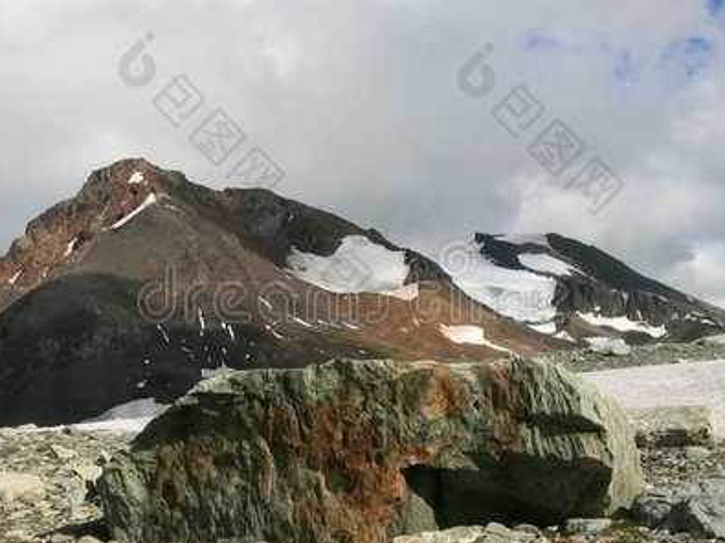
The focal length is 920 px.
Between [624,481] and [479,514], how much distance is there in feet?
6.58

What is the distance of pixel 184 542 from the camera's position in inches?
510

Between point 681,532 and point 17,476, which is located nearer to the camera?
point 681,532

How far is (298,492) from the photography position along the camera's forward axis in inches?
492

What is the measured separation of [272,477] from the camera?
12696 mm

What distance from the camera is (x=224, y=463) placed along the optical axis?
1301 centimetres

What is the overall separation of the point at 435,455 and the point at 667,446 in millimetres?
7927

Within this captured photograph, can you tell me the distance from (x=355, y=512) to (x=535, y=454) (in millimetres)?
2513

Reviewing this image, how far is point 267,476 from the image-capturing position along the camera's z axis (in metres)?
12.7

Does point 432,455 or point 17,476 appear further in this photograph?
point 17,476

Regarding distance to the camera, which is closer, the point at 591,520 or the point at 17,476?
the point at 591,520

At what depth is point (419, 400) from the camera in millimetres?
12347

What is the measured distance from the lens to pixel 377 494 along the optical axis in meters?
12.2

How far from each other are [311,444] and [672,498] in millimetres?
4829

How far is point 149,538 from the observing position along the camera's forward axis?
13179mm

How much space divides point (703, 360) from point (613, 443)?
112 ft

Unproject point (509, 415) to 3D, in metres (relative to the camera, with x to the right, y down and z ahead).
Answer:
(1.95, 1.92, 12.13)

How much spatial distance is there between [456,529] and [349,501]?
4.79 feet

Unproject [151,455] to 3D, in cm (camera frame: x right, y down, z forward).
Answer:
(-313, 274, 1354)

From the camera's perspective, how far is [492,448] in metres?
12.1

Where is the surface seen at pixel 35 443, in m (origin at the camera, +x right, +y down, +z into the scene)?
(-8.44, 4.44, 23.62)
